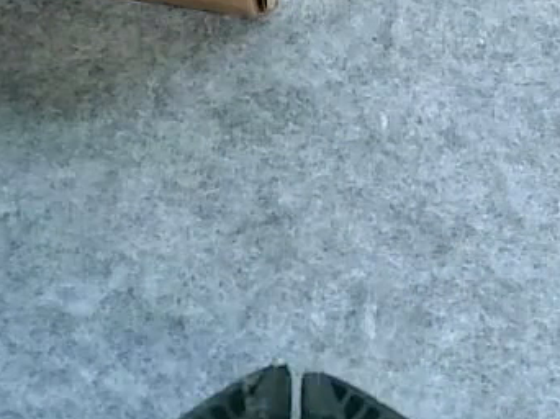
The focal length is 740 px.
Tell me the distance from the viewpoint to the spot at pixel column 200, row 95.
Its depth is about 0.186 m.
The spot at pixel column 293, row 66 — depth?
Looks like 0.189 m.
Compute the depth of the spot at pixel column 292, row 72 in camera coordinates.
Its depth is about 0.188 m.
